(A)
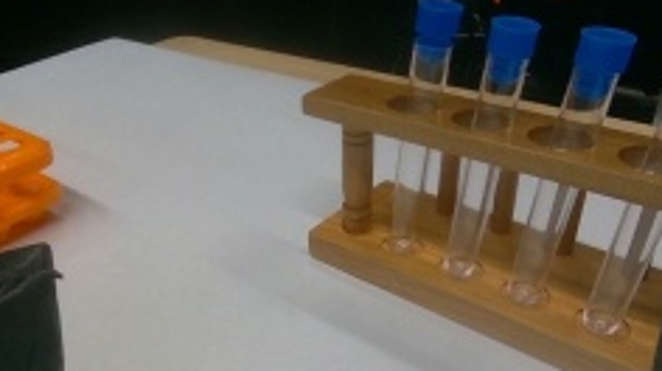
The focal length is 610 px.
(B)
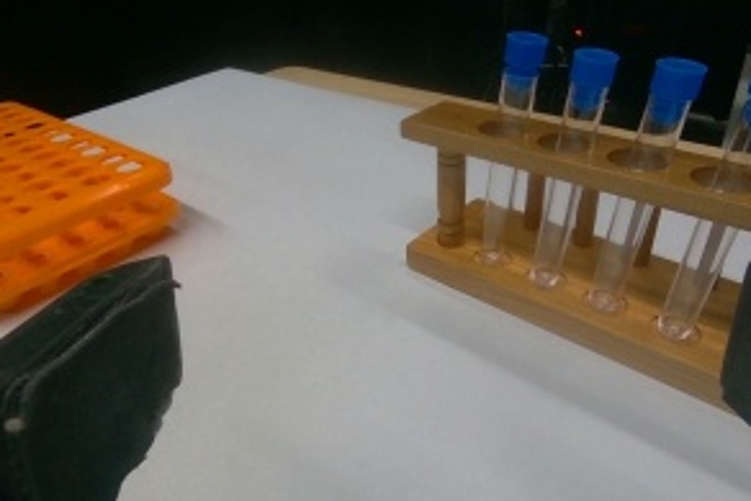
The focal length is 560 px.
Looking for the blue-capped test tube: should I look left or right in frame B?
Right
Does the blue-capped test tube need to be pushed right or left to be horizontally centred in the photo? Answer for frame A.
Left
